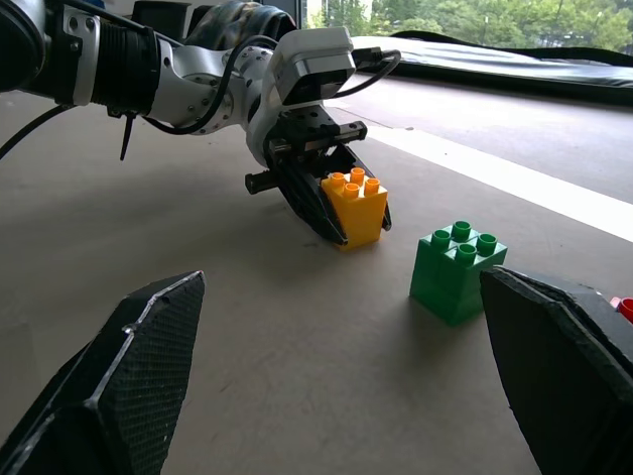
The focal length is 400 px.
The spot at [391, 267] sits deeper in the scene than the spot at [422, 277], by 0.036 meters.
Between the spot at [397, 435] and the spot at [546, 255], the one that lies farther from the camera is the spot at [546, 255].
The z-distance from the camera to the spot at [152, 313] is 0.073 meters.
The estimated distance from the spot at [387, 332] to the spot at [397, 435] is 0.055 meters.
